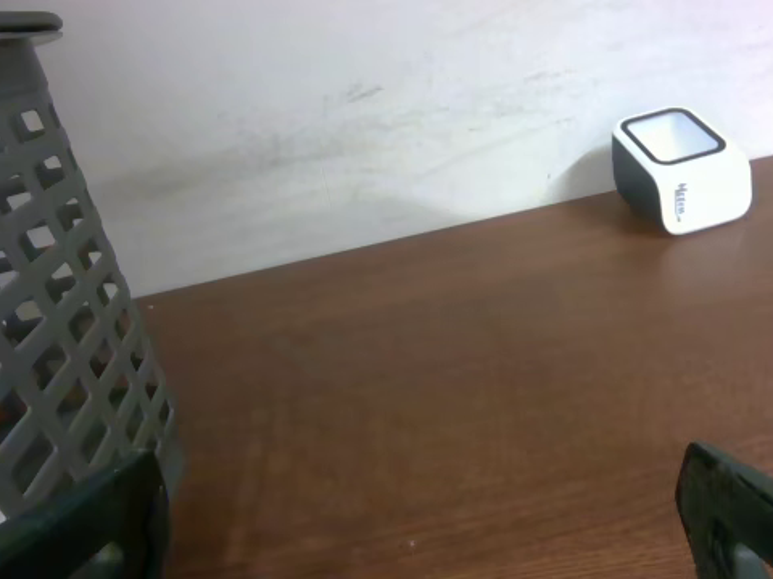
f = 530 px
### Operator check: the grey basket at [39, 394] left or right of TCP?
Left.

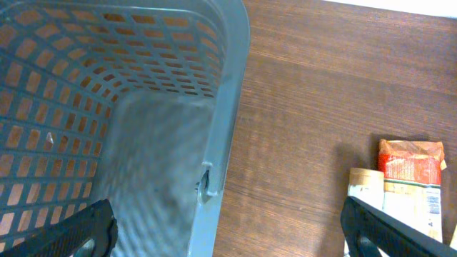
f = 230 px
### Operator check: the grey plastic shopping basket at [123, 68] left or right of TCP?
Left.

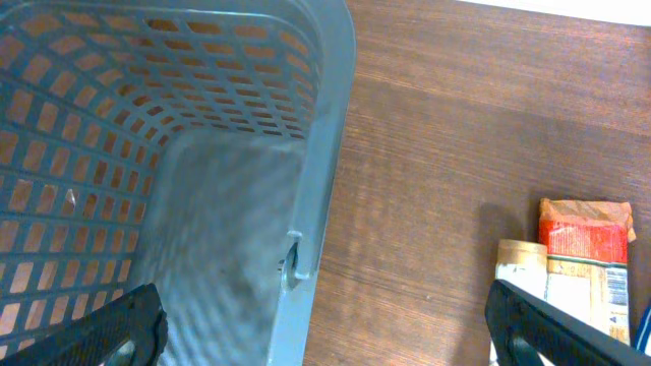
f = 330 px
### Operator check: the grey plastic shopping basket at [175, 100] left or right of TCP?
Left.

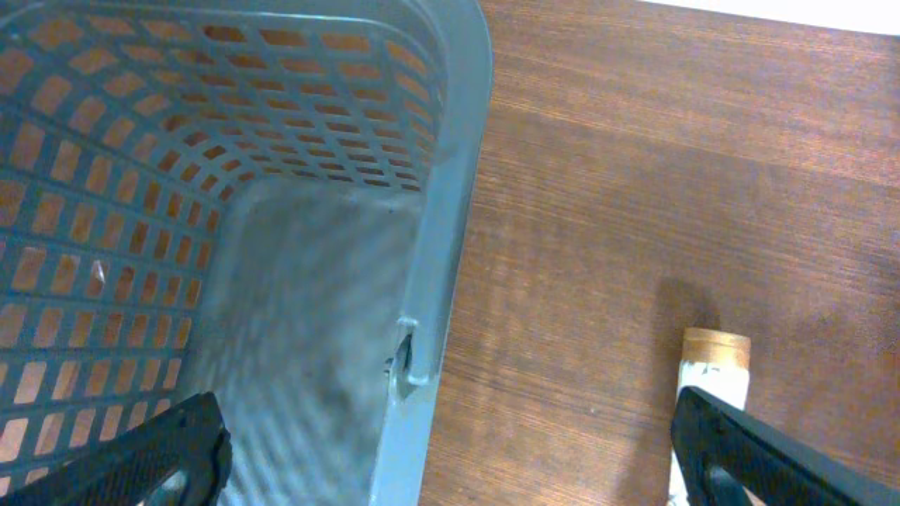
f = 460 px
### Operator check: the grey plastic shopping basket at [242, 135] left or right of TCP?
Left.

